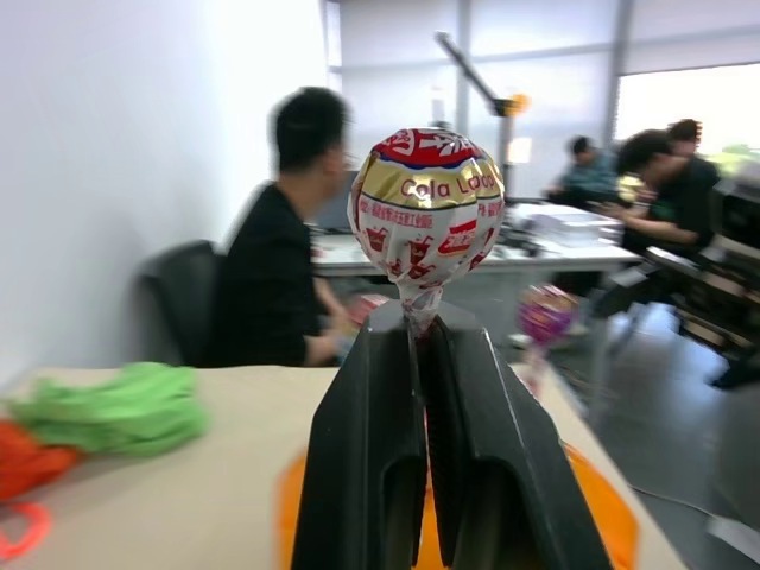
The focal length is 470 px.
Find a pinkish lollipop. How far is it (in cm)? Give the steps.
Pixel: (425, 204)
Endpoints: (387, 138), (467, 271)
Apparent span = sqrt((467 - 387)^2 + (271 - 138)^2) = 155 px
True span ≈ 2.8 cm
Distance = focal length * true span / apparent span = 470 * 2.8 / 155 = 8.5 cm
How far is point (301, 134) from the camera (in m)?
0.914
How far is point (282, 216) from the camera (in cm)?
93.2
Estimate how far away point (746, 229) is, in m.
0.256
